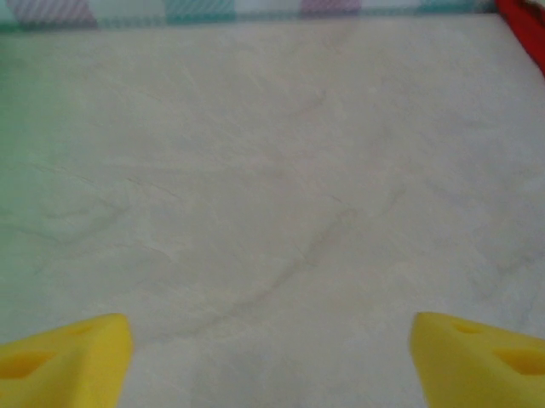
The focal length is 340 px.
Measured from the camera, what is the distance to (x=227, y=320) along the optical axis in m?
0.257

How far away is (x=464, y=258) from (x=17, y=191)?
1.314 ft

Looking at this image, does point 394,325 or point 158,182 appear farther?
point 158,182

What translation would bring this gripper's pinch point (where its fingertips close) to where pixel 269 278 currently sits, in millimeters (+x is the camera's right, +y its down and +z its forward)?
(1, 25, 181)

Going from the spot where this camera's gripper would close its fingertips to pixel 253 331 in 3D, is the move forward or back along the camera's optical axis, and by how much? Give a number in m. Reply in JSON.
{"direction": "forward", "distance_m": 0.162}

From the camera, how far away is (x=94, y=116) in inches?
13.19

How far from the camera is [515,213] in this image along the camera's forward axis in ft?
1.048

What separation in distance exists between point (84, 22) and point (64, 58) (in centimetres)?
7.7

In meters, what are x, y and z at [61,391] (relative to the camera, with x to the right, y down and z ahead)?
(-0.040, 0.036, 0.064)

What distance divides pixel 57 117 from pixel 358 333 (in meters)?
0.345

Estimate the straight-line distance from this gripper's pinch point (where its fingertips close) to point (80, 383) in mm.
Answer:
46

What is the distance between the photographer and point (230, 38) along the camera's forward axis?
399mm

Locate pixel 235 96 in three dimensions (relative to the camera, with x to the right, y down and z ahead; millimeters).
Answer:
(-35, -117, 360)

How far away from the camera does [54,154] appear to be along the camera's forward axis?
1.023 feet

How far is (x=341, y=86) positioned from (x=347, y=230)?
17.7cm

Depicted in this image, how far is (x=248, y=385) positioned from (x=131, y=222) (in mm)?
162

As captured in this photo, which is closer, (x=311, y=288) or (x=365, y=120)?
(x=311, y=288)

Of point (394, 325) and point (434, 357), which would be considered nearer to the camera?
point (434, 357)

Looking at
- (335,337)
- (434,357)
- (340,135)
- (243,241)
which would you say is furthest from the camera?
(340,135)

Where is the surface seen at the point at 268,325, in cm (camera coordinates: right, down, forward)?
(0.1, 9.3, 25.7)

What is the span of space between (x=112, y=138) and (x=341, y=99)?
0.243 m

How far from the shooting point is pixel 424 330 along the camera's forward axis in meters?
0.086

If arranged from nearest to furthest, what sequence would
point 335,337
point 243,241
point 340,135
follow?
point 335,337 < point 243,241 < point 340,135

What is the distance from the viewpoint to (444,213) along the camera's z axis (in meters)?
0.314

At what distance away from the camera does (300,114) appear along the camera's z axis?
1.165ft

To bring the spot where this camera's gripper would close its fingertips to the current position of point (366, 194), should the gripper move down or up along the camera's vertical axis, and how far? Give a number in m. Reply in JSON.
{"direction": "up", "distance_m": 0.046}

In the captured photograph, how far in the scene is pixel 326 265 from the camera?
0.927 feet
